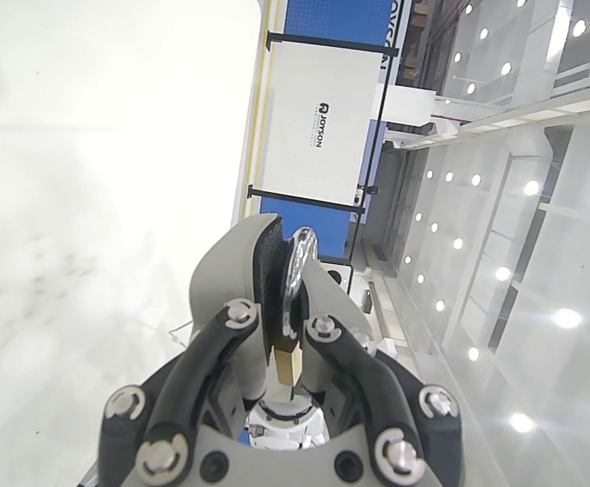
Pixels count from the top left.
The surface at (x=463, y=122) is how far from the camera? 7.664 m
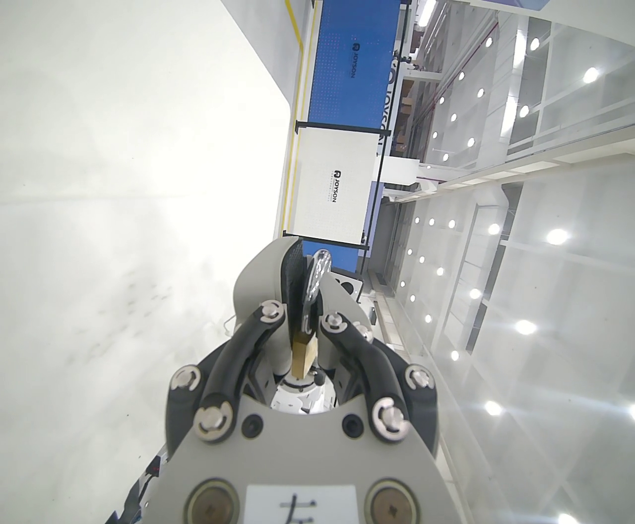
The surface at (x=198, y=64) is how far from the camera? 0.238 m
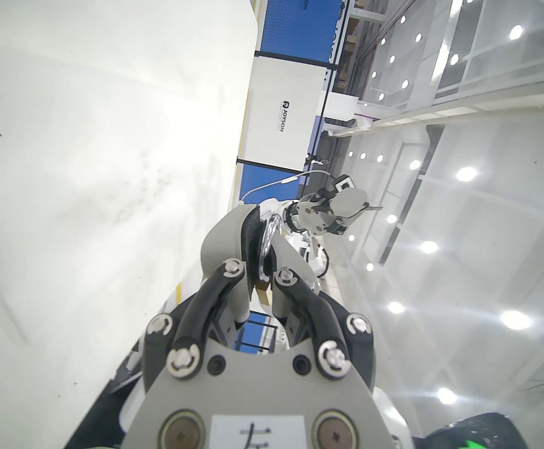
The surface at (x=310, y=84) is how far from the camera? 2.570 m
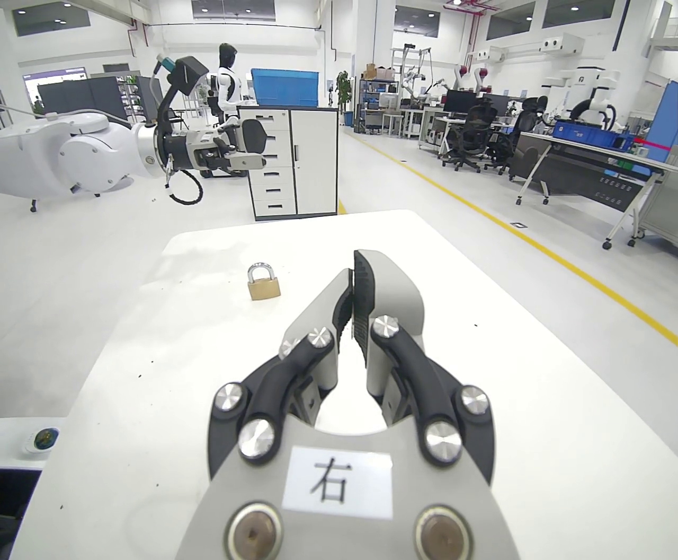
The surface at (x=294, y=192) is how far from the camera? 2.105 m
